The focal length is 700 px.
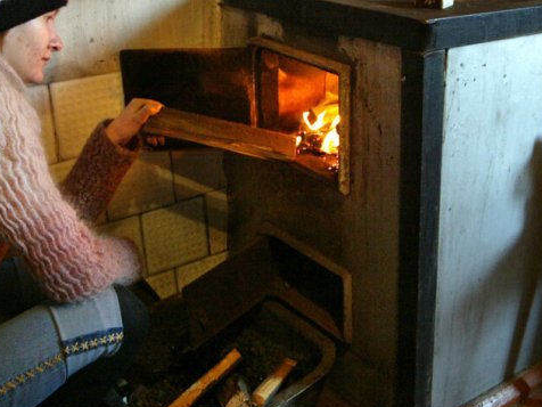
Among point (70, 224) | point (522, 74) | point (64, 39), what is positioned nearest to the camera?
point (70, 224)

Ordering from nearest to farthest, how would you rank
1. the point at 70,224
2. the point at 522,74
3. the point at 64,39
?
the point at 70,224 < the point at 522,74 < the point at 64,39

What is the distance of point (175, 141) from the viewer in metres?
1.77

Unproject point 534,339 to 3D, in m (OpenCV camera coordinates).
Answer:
(0.75, 0.39, 1.97)

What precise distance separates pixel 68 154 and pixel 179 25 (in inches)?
18.7

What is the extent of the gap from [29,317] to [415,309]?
0.84m

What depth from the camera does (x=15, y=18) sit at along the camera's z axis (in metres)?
1.30

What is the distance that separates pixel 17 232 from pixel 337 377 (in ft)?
3.58

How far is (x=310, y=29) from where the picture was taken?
1693mm

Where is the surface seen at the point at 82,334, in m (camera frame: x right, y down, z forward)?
(-0.37, 0.26, 1.37)

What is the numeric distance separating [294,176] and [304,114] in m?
0.21

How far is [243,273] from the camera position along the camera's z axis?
2014 millimetres

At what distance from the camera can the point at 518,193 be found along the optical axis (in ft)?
5.53

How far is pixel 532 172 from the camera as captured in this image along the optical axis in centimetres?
169

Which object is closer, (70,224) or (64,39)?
(70,224)

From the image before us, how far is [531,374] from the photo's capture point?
6.51 ft

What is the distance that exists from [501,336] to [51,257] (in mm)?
1201

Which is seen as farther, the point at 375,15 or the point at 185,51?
the point at 185,51

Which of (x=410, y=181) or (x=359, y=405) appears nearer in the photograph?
(x=410, y=181)

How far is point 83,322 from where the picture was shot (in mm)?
1378

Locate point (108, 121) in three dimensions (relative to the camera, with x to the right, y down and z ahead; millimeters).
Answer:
(-398, -201, 1750)

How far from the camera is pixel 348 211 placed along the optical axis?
1.73m

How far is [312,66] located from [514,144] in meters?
0.54
